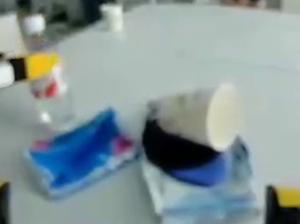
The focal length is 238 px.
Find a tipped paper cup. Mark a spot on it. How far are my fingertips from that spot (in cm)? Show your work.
Where the fingertips would meet: pixel (151, 179), depth ≈ 12.8 cm
Tipped paper cup: pixel (194, 116), depth ≈ 23.3 cm
Forward = object depth - fingertip depth = 23.3 - 12.8 = 10.5 cm
Right of the fingertips ≈ 5.2 cm
Down from the fingertips ≈ -2.1 cm
Distance = sqrt(forward^2 + right^2 + down^2) = sqrt(10.5^2 + 5.2^2 + (-2.1)^2) = 11.9 cm
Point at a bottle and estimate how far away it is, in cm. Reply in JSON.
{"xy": [51, 89], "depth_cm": 30.6}
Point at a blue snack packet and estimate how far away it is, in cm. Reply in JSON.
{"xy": [83, 150], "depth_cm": 28.5}
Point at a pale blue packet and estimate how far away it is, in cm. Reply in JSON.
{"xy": [200, 195], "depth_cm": 21.9}
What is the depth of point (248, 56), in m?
0.502
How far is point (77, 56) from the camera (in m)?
0.639
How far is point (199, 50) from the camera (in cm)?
56.1
